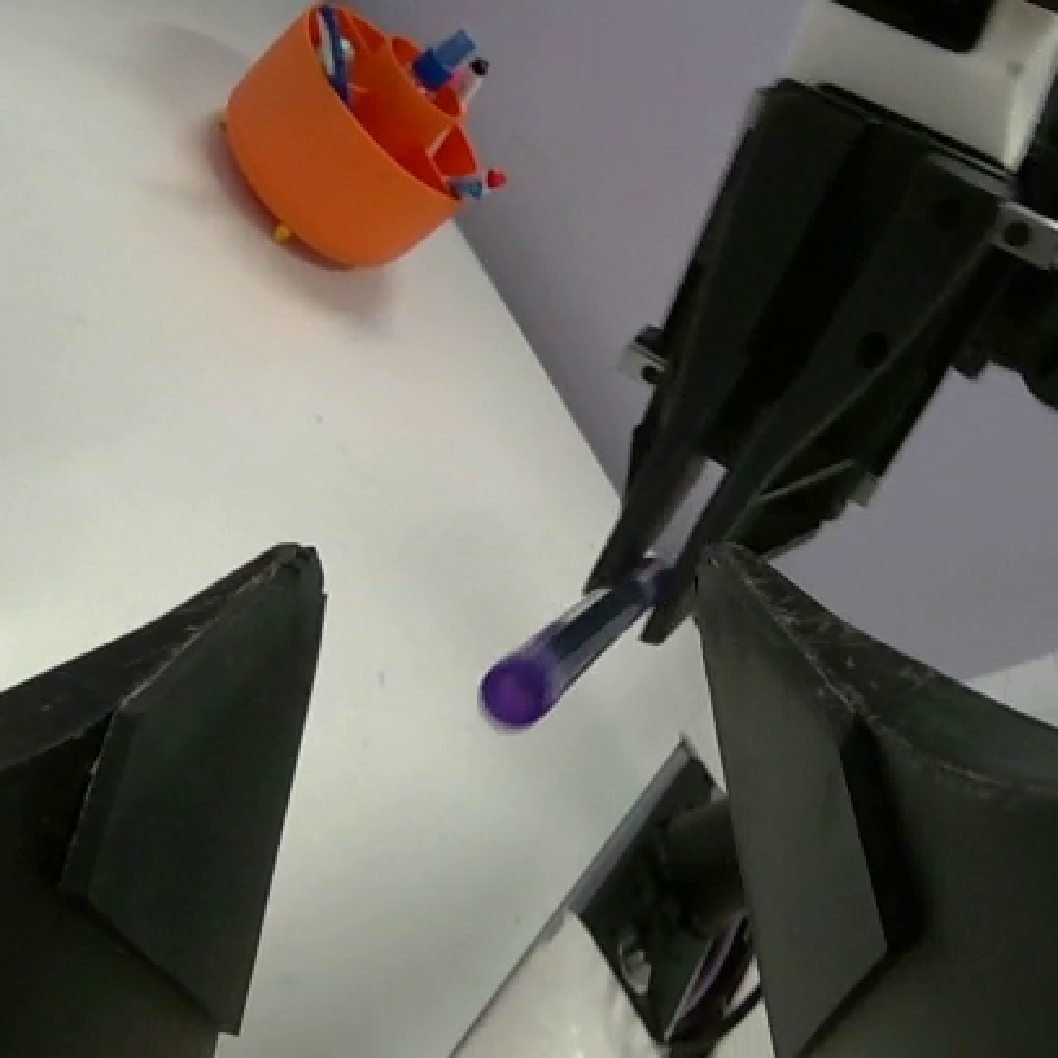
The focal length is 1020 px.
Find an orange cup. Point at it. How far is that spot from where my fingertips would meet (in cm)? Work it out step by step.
Where the fingertips would meet: pixel (507, 561), depth ≈ 14.9 cm
Orange cup: pixel (359, 195), depth ≈ 58.6 cm
Ahead = object depth - fingertip depth = 58.6 - 14.9 = 43.7 cm
Right of the fingertips ≈ -10.3 cm
Down from the fingertips ≈ -16.3 cm
Distance = √(ahead² + right² + down²) = √(43.7² + (-10.3)² + (-16.3)²) = 47.8 cm
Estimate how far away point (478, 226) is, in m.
0.90
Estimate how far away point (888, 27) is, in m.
0.23
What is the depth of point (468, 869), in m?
0.46
